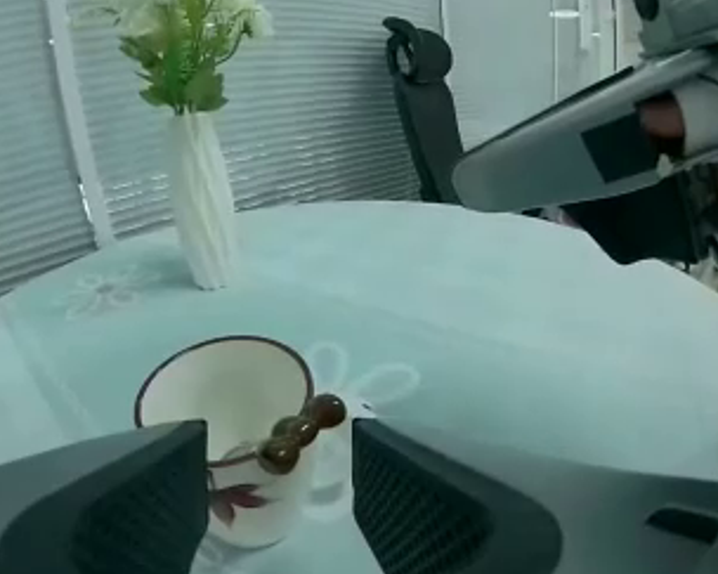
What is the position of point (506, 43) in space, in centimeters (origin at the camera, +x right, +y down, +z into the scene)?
(65.9, -99.6, 128.5)

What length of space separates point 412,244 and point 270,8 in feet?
2.023

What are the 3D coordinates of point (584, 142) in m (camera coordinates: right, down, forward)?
(0.079, -0.047, 0.110)

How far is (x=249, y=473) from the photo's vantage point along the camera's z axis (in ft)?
0.385

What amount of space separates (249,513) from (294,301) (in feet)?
0.894

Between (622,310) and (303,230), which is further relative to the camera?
(303,230)

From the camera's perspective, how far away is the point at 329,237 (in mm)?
554

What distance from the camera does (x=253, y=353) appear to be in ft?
0.561

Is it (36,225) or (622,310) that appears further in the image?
(36,225)

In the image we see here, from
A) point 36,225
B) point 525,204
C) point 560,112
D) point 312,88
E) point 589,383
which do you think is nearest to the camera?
point 560,112

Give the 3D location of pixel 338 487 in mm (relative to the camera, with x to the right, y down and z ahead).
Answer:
(-9, 121, 203)

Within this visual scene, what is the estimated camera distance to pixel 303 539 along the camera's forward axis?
17.4 cm

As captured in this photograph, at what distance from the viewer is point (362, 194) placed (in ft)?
3.302

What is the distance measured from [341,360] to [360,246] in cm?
24.4

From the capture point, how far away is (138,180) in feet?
1.915

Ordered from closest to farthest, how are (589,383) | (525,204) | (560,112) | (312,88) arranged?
(560,112)
(525,204)
(589,383)
(312,88)

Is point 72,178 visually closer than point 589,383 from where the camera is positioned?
No

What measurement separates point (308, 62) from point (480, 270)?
647 millimetres

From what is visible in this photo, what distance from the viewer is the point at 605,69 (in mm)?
2039

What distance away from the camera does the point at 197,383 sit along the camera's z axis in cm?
16.0

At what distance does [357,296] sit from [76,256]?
22.14 inches

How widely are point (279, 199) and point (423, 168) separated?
0.347m

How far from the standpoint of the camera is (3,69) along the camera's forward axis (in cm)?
34.6
